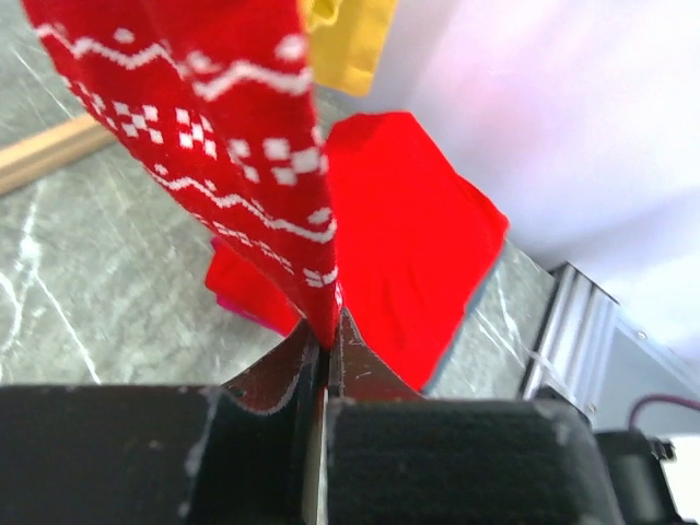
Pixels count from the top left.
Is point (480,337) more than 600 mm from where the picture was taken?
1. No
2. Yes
1.
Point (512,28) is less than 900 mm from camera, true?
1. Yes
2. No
1.
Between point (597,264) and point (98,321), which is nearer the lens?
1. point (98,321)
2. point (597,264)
1.
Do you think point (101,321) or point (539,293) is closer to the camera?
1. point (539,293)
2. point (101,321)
2.
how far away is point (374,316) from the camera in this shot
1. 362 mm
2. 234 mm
1.
